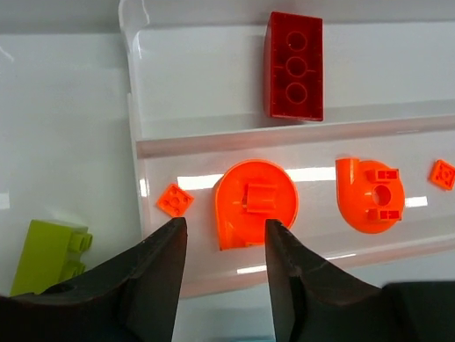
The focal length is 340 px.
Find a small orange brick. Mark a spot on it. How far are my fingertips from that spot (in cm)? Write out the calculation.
Where the fingertips would meet: pixel (229, 226), depth ≈ 14.9 cm
Small orange brick: pixel (176, 200), depth ≈ 19.7 cm
Forward = object depth − fingertip depth = 19.7 − 14.9 = 4.8 cm
Right of the fingertips ≈ -3.3 cm
Down from the fingertips ≈ -0.9 cm
Straight-line distance = √(forward² + right² + down²) = √(4.8² + (-3.3)² + (-0.9)²) = 5.9 cm
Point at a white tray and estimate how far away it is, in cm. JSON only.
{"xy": [420, 60], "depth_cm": 24.1}
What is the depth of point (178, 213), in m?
0.20
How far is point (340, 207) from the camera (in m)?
0.22
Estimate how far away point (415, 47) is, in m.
0.24
